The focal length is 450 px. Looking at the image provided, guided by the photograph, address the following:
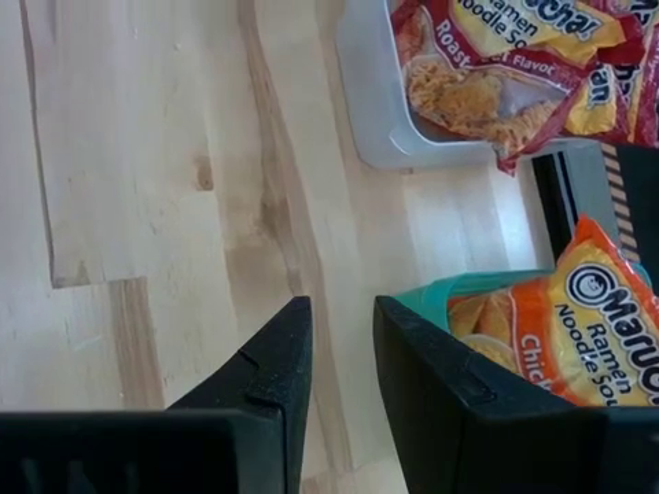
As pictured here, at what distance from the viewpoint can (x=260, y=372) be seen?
6.9 cm

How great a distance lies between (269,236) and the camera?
0.27m

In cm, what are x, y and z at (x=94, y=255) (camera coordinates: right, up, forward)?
(-12.0, -0.4, 22.2)

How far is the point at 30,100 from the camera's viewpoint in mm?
220

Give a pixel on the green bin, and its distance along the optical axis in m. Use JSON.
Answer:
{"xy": [423, 294], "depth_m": 0.253}

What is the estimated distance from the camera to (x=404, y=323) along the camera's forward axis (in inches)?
3.52

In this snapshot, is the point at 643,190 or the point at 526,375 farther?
the point at 643,190

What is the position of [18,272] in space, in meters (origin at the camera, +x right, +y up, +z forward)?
(-0.148, -0.012, 0.206)

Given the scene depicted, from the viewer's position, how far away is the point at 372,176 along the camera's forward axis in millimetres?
307

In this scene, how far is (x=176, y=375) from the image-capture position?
0.23 metres

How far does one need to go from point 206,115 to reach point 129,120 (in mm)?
43

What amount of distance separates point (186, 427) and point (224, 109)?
257 millimetres

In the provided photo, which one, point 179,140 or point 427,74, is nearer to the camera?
point 179,140

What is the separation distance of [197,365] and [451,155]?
19.2 cm

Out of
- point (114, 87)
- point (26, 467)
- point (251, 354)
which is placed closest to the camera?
point (26, 467)

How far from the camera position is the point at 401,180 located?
31.7cm

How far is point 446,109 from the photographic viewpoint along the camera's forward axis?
286mm

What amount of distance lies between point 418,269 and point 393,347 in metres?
0.23
